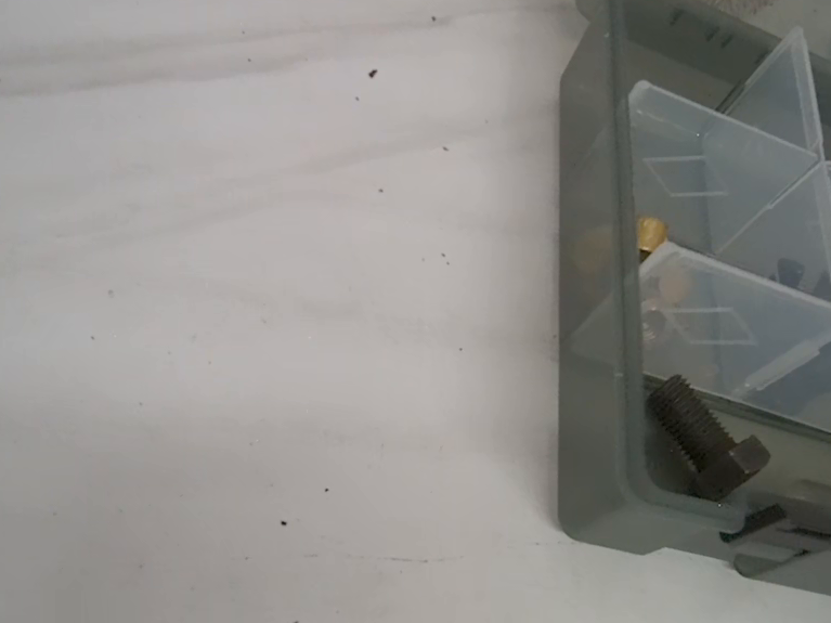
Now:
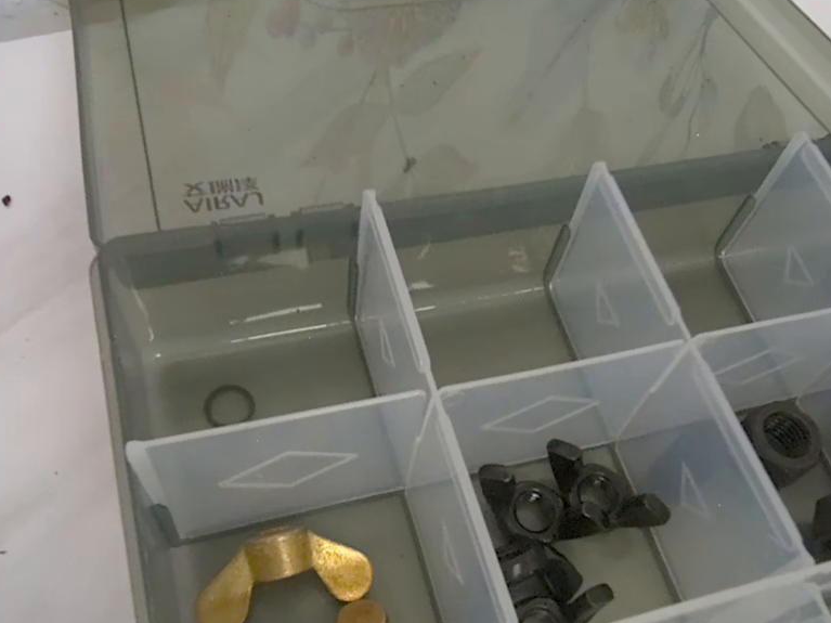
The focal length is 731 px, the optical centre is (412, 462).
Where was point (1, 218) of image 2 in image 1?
out of view
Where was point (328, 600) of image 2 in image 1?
hidden
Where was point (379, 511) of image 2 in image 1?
hidden
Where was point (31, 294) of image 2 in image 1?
[488, 1]
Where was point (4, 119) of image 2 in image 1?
out of view
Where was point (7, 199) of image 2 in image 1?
out of view
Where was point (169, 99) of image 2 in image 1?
out of view
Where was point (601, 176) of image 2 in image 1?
out of view
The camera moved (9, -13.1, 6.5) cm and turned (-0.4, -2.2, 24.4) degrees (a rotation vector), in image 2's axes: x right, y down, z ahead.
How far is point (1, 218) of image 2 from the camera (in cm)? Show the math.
Match in image 1: out of view, so can't triangulate
Depth: about 25.2 cm
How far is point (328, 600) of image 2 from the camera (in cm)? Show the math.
Match in image 1: hidden, so can't triangulate
Depth: about 20.3 cm
